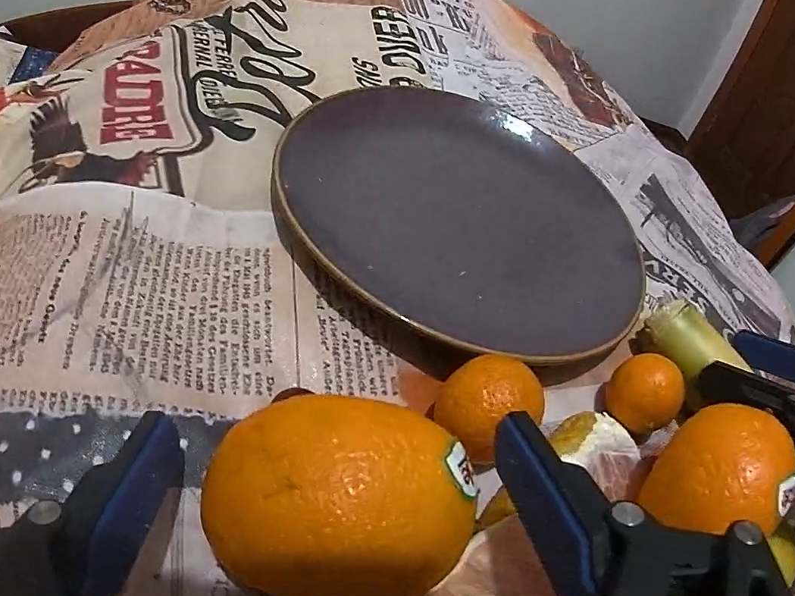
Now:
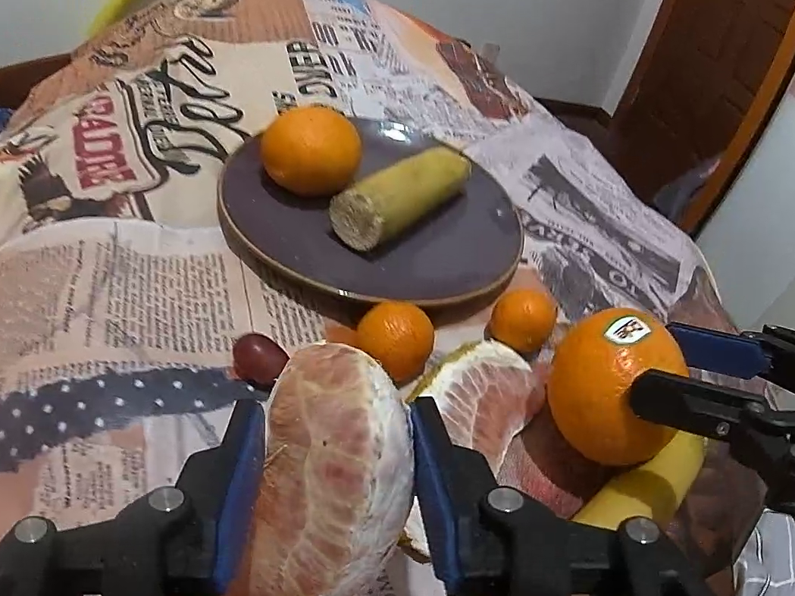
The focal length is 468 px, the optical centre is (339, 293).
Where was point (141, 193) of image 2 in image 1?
[174, 156]
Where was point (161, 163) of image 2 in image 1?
[207, 121]
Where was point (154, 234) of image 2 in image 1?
[182, 213]
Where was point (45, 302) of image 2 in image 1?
[23, 291]
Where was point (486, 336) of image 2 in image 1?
[598, 406]
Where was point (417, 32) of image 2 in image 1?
[513, 18]
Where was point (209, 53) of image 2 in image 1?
[282, 6]
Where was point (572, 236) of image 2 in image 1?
[687, 279]
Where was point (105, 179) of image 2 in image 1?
[133, 134]
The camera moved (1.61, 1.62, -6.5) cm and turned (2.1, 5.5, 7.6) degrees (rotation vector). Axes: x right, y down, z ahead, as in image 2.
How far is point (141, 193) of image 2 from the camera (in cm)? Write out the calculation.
In image 1: (174, 156)
Lens distortion: too large to triangulate
Depth ≈ 26.3 cm
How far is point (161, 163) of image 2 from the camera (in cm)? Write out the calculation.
In image 1: (207, 121)
Lens distortion: too large to triangulate
Depth ≈ 29.7 cm
